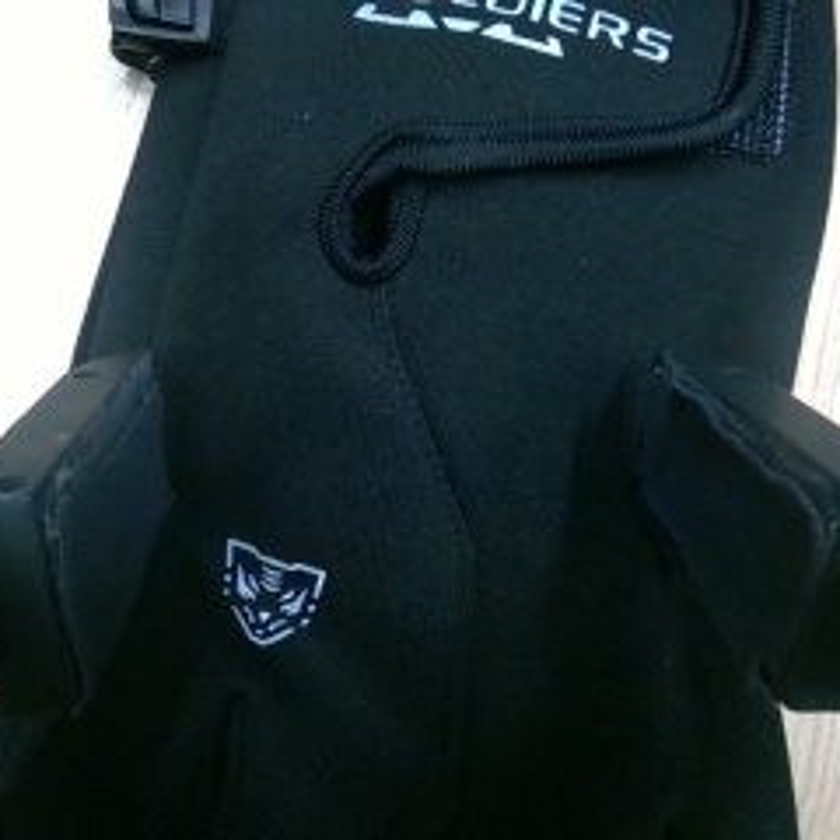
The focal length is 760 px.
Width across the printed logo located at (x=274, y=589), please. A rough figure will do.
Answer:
1 centimeter
